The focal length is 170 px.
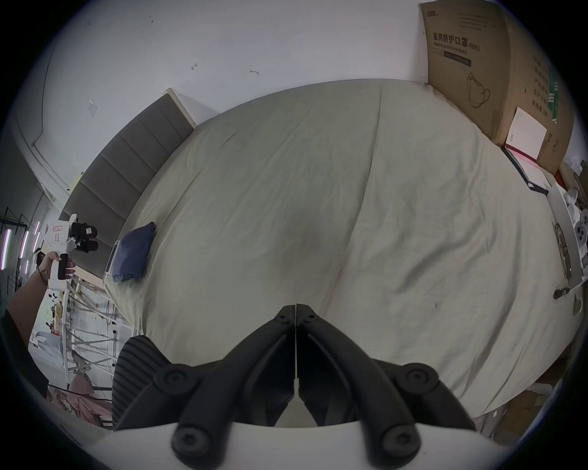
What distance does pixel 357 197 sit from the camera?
0.869 feet

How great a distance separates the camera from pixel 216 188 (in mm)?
401

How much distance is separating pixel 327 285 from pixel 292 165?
257 millimetres

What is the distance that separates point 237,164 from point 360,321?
44.2 cm

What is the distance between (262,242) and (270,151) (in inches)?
10.21

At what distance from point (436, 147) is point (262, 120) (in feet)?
1.859

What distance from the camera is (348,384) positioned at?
0.144ft

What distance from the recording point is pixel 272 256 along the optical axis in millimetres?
261

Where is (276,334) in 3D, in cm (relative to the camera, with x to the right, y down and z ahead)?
(-0.8, 4.8, 7.6)

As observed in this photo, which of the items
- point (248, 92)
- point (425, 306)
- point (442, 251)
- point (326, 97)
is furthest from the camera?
point (248, 92)

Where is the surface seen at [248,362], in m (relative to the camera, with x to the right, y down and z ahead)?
(-0.018, 0.050, 0.055)

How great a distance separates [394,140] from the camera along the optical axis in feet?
1.007

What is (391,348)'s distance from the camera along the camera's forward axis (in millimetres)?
155

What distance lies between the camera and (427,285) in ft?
0.571

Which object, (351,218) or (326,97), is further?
(326,97)

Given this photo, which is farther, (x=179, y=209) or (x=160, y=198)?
(x=160, y=198)

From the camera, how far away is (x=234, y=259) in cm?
27.9

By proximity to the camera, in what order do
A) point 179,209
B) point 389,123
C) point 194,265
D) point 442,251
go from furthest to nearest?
1. point 179,209
2. point 389,123
3. point 194,265
4. point 442,251

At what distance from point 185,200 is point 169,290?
25.8 centimetres

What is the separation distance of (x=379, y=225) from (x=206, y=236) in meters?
0.317

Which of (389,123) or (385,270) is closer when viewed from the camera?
(385,270)

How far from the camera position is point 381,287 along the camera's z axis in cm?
19.4

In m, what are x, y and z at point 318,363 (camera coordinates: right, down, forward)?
(0.012, 0.060, 0.067)
